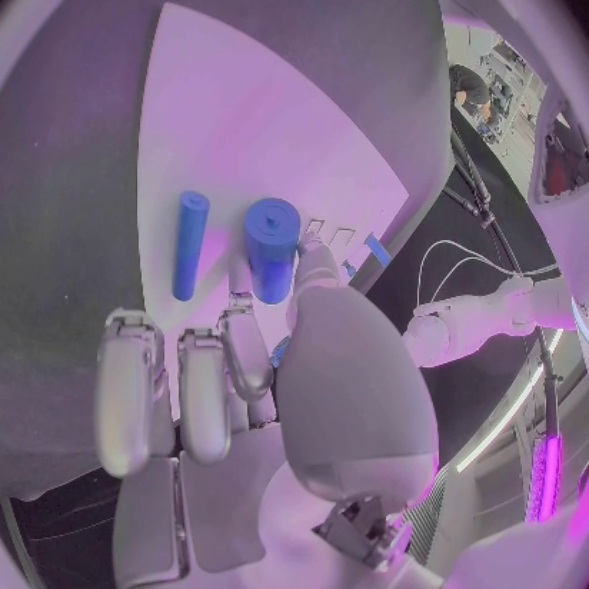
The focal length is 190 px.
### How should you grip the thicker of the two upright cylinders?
Close your fingers and thumb evenly around its sides and keep it upright as you lift.

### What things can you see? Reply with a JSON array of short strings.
["thick blue cylinder", "thin blue cylinder", "pale board", "robot hand", "blue tape", "white cable", "glowing light strip", "person in the background"]

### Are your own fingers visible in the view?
Yes, they are.

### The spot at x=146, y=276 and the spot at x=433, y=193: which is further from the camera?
the spot at x=433, y=193

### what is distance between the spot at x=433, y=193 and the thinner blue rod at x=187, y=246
67.3 centimetres

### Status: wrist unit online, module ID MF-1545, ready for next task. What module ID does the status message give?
MF-1545

